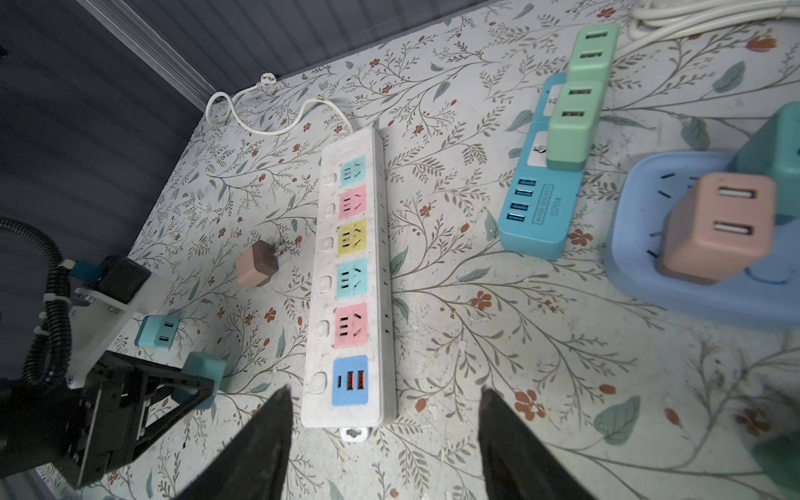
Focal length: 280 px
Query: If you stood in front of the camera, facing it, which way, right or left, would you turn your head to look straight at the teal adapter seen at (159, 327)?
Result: right
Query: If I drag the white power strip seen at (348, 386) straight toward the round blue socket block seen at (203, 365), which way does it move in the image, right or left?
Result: left
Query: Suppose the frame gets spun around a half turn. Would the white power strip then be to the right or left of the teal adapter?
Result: left
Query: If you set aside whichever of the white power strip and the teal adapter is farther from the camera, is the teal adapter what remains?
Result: no
